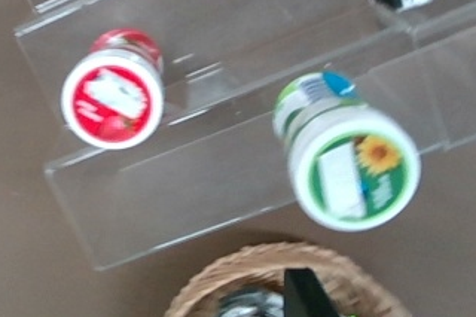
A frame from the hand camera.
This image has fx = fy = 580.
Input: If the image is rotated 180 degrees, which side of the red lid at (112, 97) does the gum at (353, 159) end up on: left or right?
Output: left
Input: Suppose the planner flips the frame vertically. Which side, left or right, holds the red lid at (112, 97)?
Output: left
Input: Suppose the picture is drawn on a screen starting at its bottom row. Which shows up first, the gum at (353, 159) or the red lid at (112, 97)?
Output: the gum
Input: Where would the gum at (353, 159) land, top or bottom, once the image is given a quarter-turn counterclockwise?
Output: top
